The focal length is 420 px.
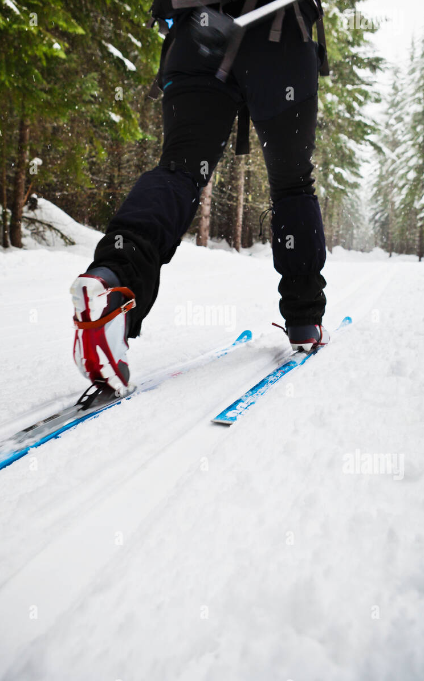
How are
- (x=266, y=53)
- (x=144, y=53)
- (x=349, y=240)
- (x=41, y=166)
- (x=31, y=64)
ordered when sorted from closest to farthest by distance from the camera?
(x=266, y=53) → (x=31, y=64) → (x=144, y=53) → (x=41, y=166) → (x=349, y=240)

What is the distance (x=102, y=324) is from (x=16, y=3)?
15.8 ft

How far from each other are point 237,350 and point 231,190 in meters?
16.7

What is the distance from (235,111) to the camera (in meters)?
1.58

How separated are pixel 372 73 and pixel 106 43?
13960 millimetres

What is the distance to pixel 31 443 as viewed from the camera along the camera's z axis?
99 centimetres

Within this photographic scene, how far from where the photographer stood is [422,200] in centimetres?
2073

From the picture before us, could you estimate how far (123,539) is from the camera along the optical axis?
64cm

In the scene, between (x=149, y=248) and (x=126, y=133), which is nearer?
(x=149, y=248)

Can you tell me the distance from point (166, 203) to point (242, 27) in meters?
0.62

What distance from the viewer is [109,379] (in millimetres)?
1251

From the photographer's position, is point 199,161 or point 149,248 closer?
point 149,248

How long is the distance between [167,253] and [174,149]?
405mm

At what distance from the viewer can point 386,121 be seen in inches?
1231

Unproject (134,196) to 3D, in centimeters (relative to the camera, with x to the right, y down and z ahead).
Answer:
(-24, -45, 132)

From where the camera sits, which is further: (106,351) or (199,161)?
(199,161)

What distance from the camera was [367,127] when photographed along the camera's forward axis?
16544 mm

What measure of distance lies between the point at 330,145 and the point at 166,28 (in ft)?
55.5

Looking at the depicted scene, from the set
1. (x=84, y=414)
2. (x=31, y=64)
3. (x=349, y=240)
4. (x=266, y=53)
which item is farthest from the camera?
(x=349, y=240)

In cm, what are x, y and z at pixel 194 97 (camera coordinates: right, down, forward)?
(-6, -84, 147)

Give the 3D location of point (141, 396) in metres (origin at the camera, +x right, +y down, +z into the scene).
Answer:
(-0.22, 0.17, 1.30)

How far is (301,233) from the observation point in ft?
5.81

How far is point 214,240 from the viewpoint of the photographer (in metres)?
19.4
